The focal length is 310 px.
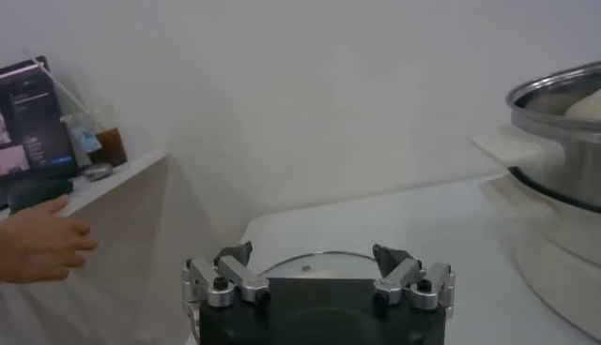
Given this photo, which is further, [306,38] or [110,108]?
[110,108]

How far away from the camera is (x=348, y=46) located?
1.925 ft

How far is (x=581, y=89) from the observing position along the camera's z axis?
0.360 metres

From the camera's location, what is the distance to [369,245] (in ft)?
1.697

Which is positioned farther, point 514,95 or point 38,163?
point 38,163

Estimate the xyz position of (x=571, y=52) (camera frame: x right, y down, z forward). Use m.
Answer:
(0.471, -0.212, 0.536)

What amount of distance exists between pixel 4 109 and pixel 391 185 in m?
0.899

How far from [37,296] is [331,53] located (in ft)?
3.947

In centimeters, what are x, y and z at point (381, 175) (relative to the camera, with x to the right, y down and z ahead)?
(17.2, 0.4, 66.8)

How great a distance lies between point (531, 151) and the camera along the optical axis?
255 mm

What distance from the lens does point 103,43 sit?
2.166ft

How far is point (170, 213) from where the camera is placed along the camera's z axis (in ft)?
2.620

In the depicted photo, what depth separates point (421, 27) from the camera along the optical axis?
1.828ft

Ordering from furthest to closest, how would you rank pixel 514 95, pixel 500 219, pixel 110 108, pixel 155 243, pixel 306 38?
1. pixel 155 243
2. pixel 110 108
3. pixel 306 38
4. pixel 500 219
5. pixel 514 95

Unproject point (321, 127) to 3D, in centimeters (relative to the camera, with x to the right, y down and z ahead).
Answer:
(4.1, -9.6, 65.2)

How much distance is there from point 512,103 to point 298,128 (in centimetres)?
40.8

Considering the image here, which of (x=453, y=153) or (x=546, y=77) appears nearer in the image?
(x=546, y=77)

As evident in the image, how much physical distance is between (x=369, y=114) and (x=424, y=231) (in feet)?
0.828

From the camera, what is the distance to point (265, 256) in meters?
0.563

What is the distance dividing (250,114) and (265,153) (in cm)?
9.0

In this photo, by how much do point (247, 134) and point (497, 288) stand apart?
0.526m

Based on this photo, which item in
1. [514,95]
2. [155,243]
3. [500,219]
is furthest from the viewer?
[155,243]

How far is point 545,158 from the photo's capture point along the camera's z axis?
253 millimetres
